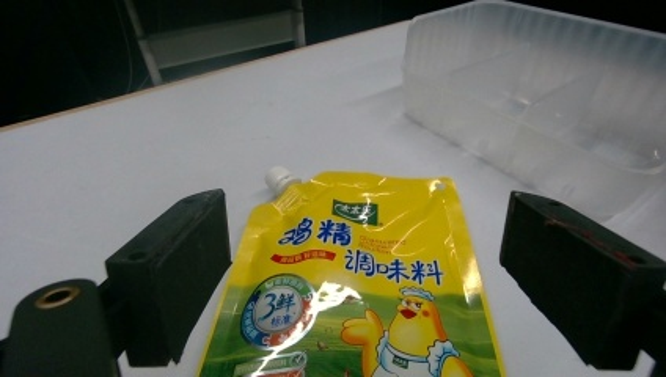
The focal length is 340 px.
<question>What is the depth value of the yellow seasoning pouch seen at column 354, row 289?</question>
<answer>7.4 in</answer>
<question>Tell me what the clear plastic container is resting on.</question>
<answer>The white table</answer>
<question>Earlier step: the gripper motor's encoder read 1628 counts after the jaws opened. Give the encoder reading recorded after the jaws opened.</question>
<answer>1628 counts</answer>
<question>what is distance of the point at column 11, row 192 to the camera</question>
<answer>11.1 in</answer>
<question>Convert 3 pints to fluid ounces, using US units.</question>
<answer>48 US fluid ounces</answer>
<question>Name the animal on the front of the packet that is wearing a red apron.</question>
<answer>A cartoon chicken, but its apron is white</answer>
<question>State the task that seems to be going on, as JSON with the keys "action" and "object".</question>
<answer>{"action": "grasp", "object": "yellow seasoning pouch"}</answer>
